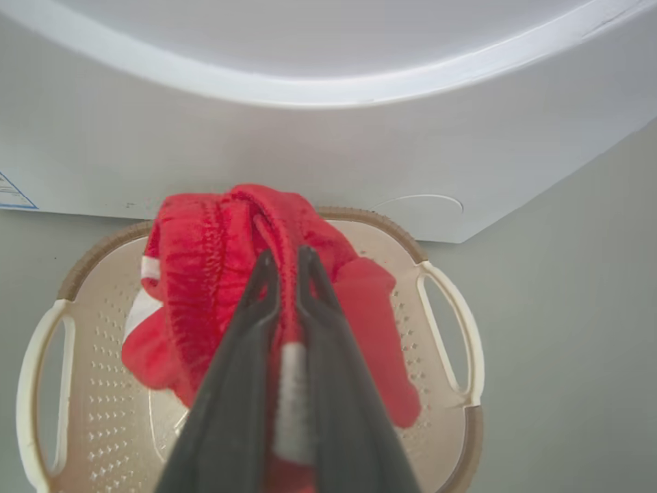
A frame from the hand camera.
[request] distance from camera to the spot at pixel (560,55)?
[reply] Somewhere near 21.2cm.
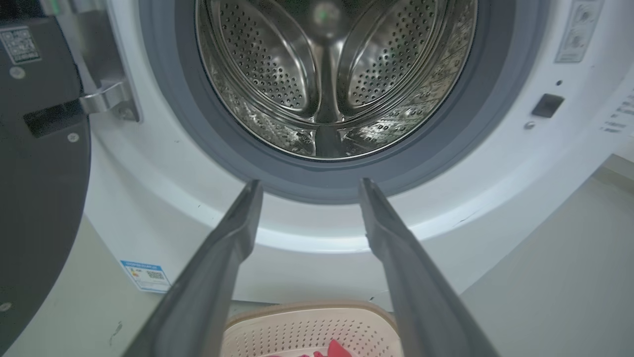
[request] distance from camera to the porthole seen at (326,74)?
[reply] Somewhere near 59.9cm.
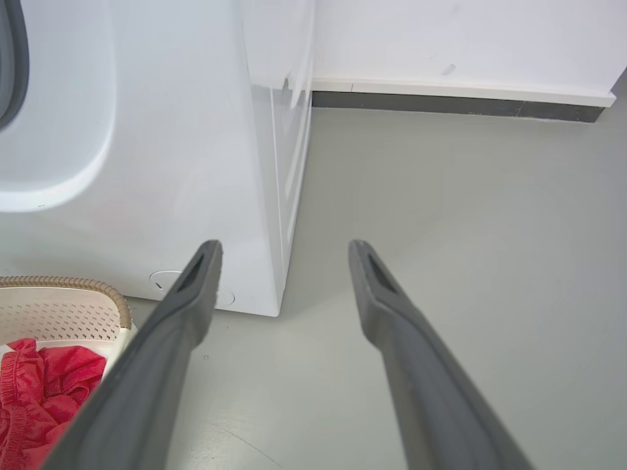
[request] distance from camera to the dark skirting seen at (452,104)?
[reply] Somewhere near 79.9cm.
